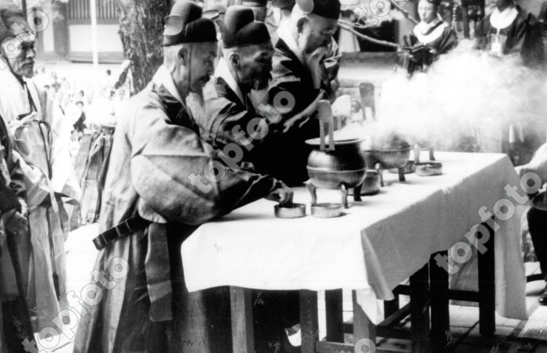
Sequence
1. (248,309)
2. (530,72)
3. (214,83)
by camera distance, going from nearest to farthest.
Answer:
(248,309)
(214,83)
(530,72)

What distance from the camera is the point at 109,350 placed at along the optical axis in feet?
13.8

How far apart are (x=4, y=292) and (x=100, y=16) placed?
1.81 meters

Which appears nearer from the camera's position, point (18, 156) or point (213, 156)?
point (213, 156)

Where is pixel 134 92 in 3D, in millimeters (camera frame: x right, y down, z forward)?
(-897, -537, 5533)

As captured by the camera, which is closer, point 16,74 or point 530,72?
point 16,74

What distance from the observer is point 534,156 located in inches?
242

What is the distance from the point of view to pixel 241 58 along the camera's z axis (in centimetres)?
464

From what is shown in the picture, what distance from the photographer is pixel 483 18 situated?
595 centimetres

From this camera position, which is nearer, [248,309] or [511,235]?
[248,309]

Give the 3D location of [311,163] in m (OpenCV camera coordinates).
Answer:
(0.18, -0.06, 4.03)

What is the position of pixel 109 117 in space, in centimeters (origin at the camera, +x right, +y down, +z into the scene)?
(-108, -39, 566)

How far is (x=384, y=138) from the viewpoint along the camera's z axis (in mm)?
4669

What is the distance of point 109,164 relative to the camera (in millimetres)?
4235

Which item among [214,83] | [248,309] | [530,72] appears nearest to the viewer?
[248,309]

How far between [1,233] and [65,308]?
0.95 meters

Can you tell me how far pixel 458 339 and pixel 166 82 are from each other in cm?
257

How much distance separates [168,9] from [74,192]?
4.27ft

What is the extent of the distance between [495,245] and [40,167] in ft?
9.35

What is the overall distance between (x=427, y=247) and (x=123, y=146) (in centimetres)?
154

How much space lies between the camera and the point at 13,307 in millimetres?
4945

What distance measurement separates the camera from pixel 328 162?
393 cm

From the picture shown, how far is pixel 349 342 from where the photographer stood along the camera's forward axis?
5.25 metres
